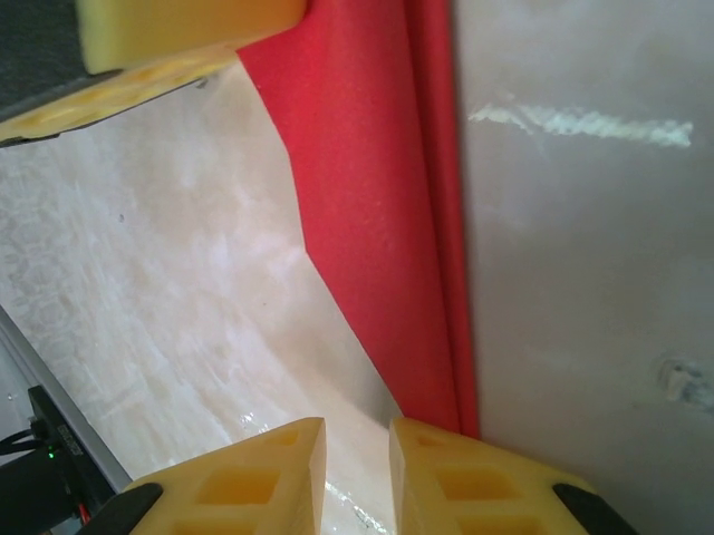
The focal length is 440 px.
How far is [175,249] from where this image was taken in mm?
143

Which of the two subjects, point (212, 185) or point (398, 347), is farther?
point (212, 185)

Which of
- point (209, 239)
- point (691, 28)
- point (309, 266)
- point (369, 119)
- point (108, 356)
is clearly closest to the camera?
point (691, 28)

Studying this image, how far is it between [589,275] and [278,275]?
7.1 cm

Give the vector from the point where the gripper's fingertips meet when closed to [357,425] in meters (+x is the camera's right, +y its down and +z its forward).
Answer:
(-0.001, 0.000, 0.009)

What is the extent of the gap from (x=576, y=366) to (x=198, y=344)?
0.12 meters

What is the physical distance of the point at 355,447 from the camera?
0.10 m

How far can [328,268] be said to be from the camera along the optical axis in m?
0.09

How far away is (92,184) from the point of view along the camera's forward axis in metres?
0.18

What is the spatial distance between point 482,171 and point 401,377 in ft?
0.14

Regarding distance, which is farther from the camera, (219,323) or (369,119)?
(219,323)

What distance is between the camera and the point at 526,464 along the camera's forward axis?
0.226ft

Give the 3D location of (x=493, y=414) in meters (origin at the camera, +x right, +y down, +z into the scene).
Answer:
(0.024, 0.025, 0.076)

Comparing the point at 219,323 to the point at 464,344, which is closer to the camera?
the point at 464,344

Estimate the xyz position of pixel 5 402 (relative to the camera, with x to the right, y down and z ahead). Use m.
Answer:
(-0.447, 0.166, 0.551)

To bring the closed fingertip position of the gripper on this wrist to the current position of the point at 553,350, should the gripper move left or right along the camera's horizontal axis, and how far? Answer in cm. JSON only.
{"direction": "right", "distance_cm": 2.9}

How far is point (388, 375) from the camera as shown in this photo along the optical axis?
89mm

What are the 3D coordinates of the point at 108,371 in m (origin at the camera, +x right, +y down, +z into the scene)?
(-0.135, 0.054, 0.236)

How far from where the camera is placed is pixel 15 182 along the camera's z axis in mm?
268

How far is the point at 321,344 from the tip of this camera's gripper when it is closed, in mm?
23

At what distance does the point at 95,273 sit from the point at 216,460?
6.86 inches

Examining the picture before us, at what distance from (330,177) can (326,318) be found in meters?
0.03

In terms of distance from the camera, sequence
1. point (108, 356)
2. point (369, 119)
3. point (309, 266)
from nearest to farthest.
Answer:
point (369, 119) < point (309, 266) < point (108, 356)

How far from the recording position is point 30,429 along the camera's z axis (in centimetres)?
33.9

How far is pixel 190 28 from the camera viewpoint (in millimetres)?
50

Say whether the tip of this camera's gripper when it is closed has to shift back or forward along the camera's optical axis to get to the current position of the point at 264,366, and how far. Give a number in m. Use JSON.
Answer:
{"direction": "forward", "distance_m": 0.031}

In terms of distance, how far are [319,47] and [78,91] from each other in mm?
39
